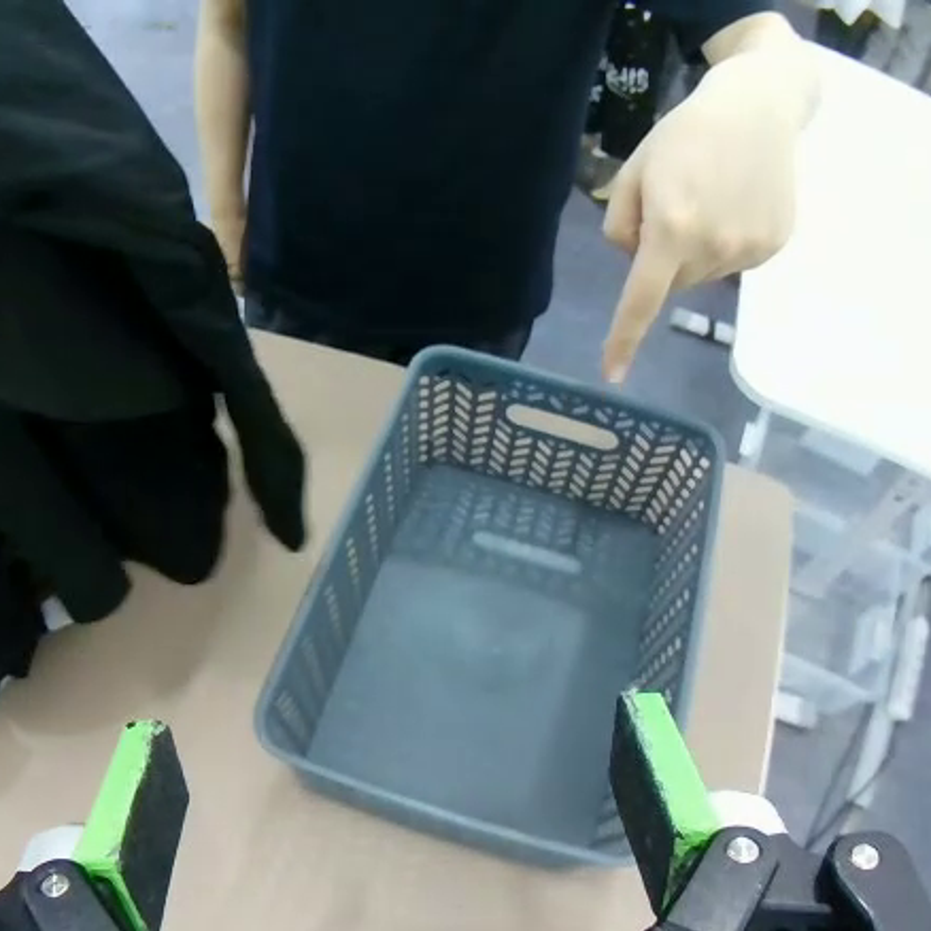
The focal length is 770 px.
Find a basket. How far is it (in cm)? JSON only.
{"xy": [509, 579], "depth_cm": 58.0}
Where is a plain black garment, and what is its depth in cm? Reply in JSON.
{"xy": [419, 126], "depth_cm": 62.1}
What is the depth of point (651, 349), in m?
1.95
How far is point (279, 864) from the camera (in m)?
0.47
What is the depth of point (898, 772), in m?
1.39
